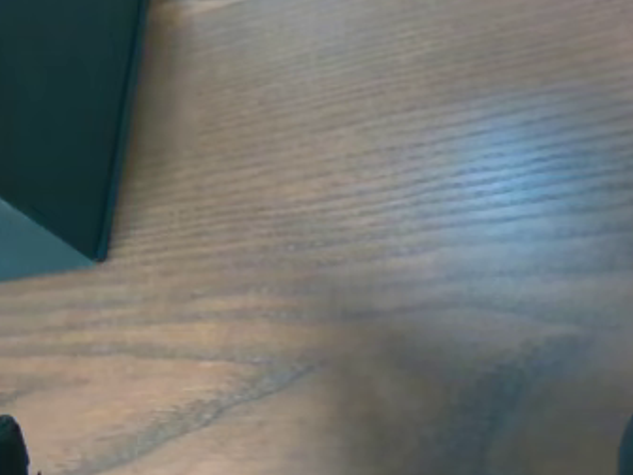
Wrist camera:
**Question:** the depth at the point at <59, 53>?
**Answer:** around 0.232 m

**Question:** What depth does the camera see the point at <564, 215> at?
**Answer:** around 0.194 m

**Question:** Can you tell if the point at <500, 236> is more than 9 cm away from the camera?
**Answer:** yes

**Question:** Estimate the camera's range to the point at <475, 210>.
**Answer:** around 0.204 m

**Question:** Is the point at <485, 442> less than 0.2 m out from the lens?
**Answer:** yes

